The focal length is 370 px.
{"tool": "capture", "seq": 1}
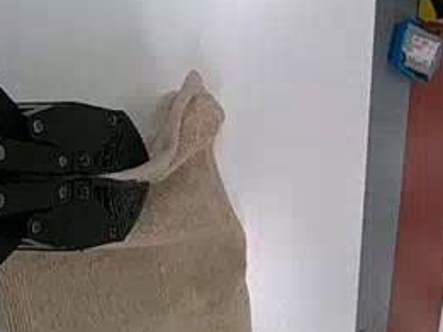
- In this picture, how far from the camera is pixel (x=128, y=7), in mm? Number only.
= 232
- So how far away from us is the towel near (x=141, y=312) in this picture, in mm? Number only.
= 272
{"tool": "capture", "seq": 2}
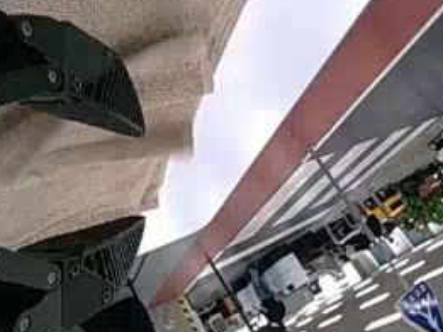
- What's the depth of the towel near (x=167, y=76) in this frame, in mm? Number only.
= 292
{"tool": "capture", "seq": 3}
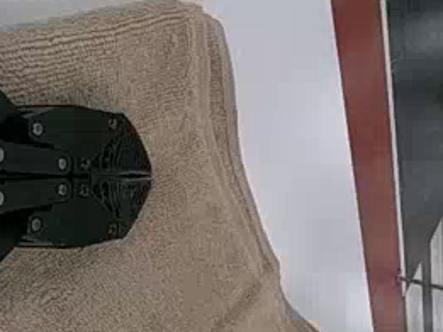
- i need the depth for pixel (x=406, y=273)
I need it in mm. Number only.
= 3309
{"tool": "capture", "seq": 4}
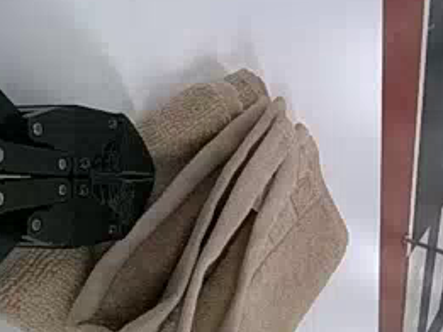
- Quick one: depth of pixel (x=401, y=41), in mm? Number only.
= 2267
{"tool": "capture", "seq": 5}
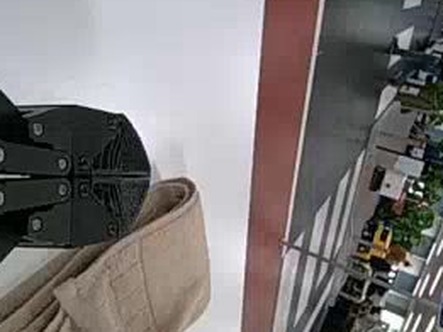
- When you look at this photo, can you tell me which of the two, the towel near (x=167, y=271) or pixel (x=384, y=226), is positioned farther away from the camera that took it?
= pixel (x=384, y=226)
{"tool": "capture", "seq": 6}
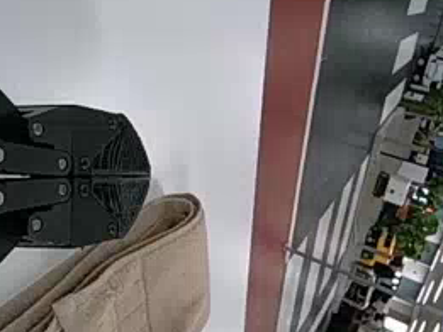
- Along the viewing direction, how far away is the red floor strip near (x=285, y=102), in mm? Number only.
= 2646
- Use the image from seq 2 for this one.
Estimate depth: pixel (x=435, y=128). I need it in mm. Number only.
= 6049
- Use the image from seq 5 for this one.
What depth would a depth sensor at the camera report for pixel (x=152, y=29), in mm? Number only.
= 306
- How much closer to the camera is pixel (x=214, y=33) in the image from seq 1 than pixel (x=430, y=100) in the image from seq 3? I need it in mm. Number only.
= 3287
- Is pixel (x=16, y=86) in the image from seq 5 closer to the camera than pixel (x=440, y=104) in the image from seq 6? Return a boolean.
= True
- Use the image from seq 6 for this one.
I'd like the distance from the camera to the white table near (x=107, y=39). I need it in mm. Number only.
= 271
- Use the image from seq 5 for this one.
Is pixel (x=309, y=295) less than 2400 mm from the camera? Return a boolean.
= False
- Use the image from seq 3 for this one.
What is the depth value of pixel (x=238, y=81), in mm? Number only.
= 278
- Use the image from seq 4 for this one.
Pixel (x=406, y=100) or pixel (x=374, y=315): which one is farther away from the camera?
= pixel (x=406, y=100)
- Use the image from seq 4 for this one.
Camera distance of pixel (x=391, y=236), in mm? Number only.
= 2915
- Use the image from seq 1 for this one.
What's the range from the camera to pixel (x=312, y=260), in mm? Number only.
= 373
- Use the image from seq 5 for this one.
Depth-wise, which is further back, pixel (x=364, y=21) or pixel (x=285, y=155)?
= pixel (x=364, y=21)
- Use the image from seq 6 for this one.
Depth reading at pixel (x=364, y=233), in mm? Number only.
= 8523
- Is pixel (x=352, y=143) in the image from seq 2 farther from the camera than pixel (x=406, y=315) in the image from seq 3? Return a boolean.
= True
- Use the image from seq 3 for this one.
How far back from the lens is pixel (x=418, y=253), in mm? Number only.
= 3544
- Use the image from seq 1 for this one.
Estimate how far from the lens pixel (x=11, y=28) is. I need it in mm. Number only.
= 202
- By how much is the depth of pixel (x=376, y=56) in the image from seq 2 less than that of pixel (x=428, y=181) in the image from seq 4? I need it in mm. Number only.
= 765
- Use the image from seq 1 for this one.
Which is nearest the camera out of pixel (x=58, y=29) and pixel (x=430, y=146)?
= pixel (x=58, y=29)
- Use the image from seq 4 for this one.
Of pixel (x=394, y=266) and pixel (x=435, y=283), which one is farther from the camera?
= pixel (x=435, y=283)
